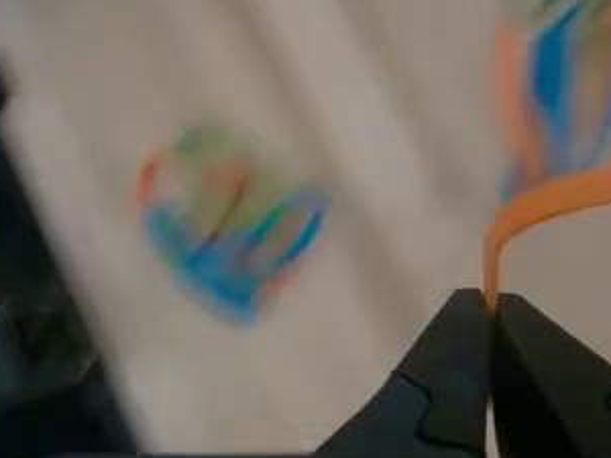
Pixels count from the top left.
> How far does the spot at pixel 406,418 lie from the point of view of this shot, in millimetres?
64 millimetres
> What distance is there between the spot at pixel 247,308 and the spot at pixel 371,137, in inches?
4.3 inches
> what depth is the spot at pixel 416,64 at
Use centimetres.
29.1 centimetres
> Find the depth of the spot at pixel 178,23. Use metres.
0.358 metres
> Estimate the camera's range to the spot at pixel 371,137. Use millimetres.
305 millimetres
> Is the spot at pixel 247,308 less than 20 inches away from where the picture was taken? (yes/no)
yes
